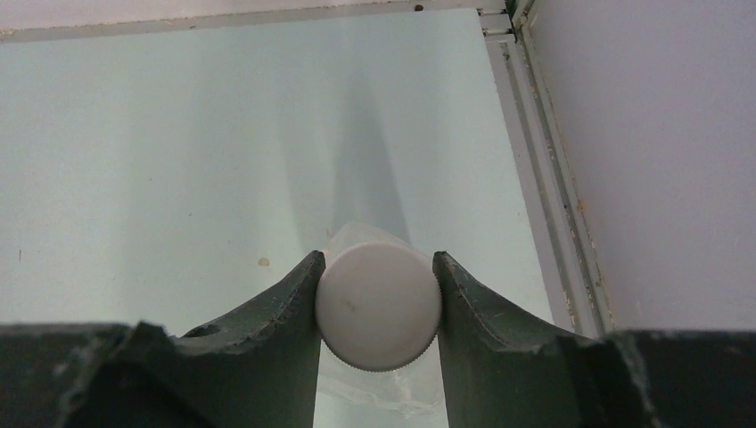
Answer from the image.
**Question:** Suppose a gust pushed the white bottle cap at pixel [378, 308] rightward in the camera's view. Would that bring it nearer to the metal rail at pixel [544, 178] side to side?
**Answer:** yes

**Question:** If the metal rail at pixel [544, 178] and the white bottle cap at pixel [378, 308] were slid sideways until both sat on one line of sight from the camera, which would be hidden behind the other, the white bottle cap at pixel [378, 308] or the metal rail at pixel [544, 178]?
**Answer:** the metal rail

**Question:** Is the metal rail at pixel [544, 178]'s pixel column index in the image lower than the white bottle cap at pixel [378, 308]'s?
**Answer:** no

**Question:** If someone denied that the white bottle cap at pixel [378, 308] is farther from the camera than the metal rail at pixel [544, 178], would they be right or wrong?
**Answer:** right

